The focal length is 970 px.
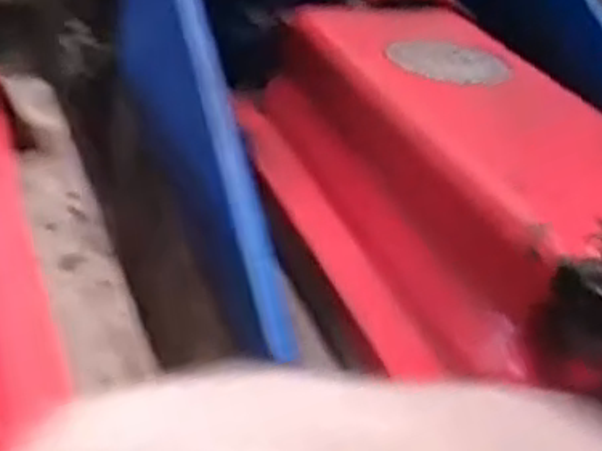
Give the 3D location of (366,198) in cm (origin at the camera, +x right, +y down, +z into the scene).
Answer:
(4.5, -1.9, 66.1)

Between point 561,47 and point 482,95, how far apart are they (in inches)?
10.62

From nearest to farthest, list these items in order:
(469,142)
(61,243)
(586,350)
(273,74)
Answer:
(586,350) → (469,142) → (61,243) → (273,74)

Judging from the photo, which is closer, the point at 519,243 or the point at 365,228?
the point at 519,243

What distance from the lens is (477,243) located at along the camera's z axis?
55.0 cm

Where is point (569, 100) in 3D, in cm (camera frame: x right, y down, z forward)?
(18.9, -8.8, 67.3)

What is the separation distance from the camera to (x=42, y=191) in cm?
78.3

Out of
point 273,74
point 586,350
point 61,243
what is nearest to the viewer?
point 586,350

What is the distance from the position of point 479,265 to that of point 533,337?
0.052 meters

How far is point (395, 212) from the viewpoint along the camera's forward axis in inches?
24.66

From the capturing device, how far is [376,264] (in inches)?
24.73

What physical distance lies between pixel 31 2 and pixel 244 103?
52.40 inches

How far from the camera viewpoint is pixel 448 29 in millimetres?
822

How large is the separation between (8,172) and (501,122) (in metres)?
0.360

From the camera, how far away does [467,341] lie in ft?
1.792

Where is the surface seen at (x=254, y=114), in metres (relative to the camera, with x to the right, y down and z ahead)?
(-0.039, -0.092, 0.810)

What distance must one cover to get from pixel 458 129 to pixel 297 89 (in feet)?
0.635

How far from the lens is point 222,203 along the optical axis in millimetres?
624

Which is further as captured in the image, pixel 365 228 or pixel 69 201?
pixel 69 201

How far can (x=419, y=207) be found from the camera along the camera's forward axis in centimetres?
60.8

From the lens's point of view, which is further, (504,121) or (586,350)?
(504,121)

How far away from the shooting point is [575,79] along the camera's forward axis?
2.911 feet

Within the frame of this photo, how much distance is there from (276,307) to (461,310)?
111 mm
